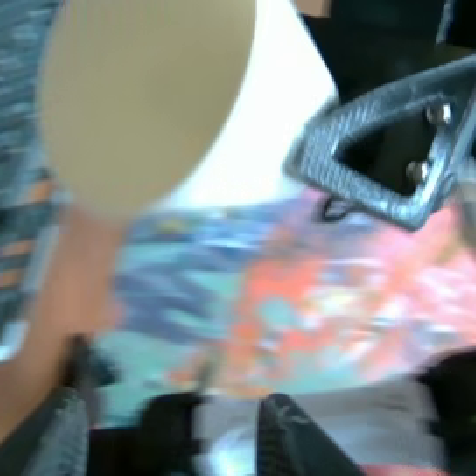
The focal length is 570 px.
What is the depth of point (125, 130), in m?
0.151
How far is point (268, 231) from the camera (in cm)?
105.8
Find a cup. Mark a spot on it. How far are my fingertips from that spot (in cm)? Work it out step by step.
Where the fingertips would meet: at (166, 416), depth ≈ 9.5 cm
Cup: at (184, 76), depth ≈ 14.2 cm
Forward = object depth - fingertip depth = 14.2 - 9.5 = 4.7 cm
Right of the fingertips ≈ 0.4 cm
Down from the fingertips ≈ -6.8 cm
Total distance = √(forward² + right² + down²) = √(4.7² + 0.4² + (-6.8)²) = 8.3 cm
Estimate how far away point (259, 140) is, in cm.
15.1
